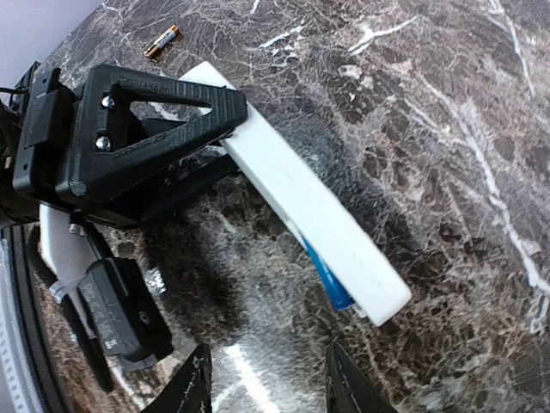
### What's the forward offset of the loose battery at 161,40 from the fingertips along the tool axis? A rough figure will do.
23 cm

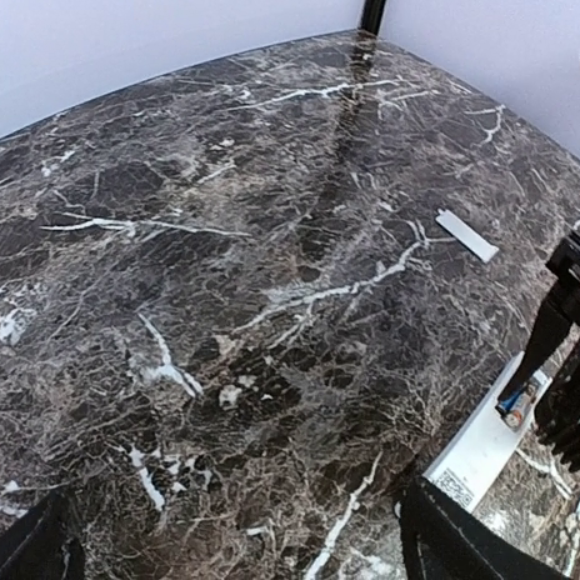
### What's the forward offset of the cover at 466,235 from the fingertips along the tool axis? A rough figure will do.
27 cm

